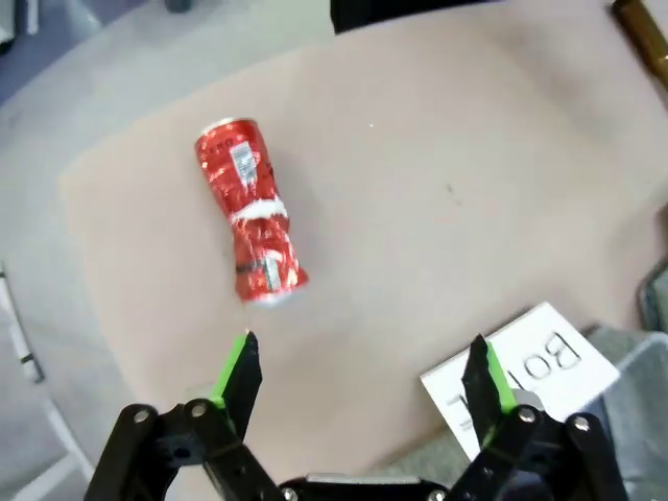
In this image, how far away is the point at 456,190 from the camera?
309 mm

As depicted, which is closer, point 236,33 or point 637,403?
point 637,403

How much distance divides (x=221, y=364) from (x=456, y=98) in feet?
1.014

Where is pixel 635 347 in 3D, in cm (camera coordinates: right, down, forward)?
(24.3, 7.3, 23.0)

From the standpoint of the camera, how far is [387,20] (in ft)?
1.039

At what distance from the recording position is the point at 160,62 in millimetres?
897

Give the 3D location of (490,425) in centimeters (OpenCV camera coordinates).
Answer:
(5.0, 5.4, 10.5)

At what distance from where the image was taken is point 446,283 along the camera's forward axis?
30.4 centimetres

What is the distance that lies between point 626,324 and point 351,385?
12.02 inches

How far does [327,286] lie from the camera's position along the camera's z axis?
0.975ft

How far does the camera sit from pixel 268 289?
0.244 m

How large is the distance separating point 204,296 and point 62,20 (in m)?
1.341

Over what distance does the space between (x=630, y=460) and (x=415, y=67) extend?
0.484 m

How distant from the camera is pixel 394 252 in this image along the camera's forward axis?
30.2 cm

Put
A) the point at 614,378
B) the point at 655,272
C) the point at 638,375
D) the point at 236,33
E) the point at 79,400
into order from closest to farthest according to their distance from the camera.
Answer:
the point at 614,378 → the point at 638,375 → the point at 655,272 → the point at 79,400 → the point at 236,33

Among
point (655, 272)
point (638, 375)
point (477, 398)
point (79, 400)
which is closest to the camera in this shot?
point (477, 398)

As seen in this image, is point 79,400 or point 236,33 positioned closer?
point 79,400

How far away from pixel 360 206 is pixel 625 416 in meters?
0.358

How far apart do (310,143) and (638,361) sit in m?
0.368

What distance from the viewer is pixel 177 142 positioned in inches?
11.62

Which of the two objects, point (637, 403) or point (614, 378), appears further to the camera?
point (637, 403)

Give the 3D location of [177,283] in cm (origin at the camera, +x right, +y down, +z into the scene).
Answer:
(-12.7, 2.2, 29.0)

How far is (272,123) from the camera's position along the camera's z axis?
30.1 cm
